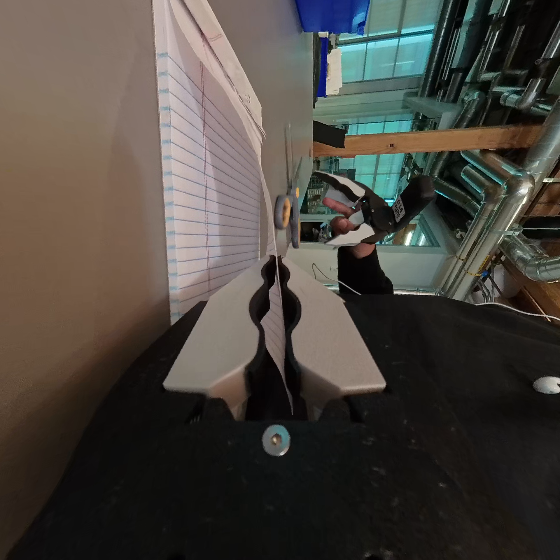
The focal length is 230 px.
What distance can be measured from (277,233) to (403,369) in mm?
265

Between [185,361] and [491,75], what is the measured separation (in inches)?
187.64

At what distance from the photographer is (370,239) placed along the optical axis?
401 mm

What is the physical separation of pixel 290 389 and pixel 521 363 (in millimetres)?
264

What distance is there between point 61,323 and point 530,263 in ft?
9.793

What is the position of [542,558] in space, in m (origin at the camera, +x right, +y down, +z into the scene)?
(0.170, 0.181, 0.152)

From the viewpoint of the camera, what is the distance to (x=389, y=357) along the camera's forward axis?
0.240ft

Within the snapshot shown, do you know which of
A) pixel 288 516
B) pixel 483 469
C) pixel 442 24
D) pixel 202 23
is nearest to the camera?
pixel 288 516

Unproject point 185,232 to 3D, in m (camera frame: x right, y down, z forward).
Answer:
(-0.047, -0.024, 0.117)

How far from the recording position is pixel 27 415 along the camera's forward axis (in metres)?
0.061

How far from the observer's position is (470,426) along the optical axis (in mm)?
180

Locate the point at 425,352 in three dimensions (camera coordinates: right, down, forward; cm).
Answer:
(15.1, 7.6, 24.4)

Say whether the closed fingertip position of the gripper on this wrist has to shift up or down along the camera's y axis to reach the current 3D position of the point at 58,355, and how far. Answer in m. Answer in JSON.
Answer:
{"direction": "down", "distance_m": 0.036}

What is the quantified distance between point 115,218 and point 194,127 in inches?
2.71

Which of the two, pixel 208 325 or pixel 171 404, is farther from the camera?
pixel 208 325

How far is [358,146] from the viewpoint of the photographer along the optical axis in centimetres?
265.3

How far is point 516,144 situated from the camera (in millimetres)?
2342

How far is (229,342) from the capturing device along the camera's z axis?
77mm

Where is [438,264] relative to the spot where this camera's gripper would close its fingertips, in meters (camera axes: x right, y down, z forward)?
(2.104, -0.197, 2.971)

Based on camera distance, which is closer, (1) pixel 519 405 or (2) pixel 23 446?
(2) pixel 23 446

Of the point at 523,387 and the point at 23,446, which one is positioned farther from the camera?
the point at 523,387

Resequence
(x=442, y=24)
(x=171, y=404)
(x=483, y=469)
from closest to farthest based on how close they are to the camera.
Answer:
(x=171, y=404)
(x=483, y=469)
(x=442, y=24)

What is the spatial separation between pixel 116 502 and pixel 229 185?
15.8 centimetres

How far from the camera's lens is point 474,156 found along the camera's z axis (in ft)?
8.433

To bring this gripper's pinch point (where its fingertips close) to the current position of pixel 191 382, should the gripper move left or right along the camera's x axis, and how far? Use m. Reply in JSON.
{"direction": "left", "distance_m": 0.025}

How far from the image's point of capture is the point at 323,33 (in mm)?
1779

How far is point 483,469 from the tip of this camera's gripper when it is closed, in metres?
0.201
